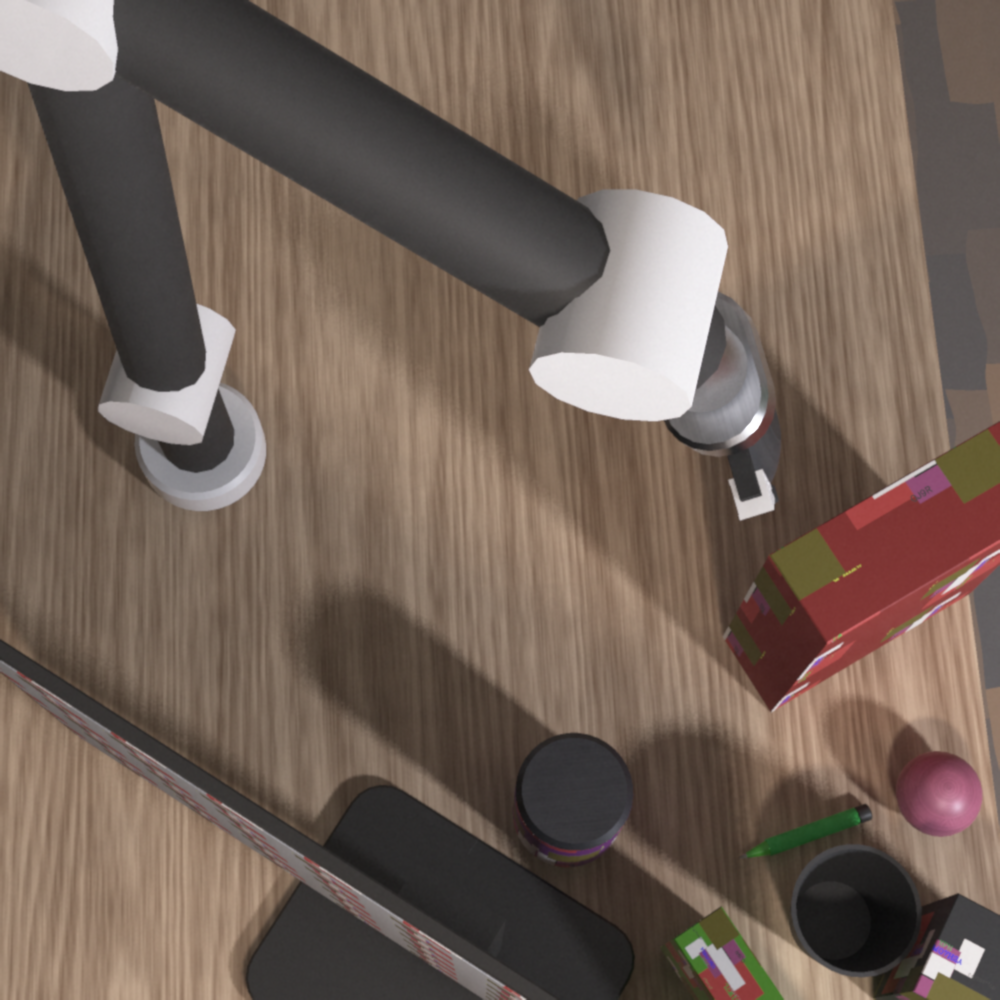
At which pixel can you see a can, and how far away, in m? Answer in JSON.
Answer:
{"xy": [571, 799], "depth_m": 1.170}

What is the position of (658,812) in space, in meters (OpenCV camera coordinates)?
(0.108, 0.213, 1.278)

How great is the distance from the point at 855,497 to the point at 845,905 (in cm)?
28.8

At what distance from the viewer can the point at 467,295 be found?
4.550 ft

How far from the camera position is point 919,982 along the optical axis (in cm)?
112.7

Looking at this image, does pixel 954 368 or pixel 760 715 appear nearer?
pixel 760 715

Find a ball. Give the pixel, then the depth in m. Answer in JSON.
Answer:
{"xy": [939, 793], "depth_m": 1.228}

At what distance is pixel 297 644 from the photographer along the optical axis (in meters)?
1.309

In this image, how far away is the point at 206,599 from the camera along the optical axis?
1.318 m

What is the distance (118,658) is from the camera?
4.282 feet

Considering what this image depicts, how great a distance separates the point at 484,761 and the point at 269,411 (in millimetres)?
298

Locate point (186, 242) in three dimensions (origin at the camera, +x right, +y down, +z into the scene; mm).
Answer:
(-234, -192, 1397)

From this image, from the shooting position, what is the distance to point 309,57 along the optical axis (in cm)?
73.5

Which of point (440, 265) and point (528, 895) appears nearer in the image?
point (440, 265)

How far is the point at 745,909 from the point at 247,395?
505mm

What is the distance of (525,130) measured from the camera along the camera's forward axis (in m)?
1.427

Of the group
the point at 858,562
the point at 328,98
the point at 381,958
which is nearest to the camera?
the point at 328,98

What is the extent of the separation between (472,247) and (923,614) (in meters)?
0.622

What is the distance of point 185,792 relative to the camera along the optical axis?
0.989 metres
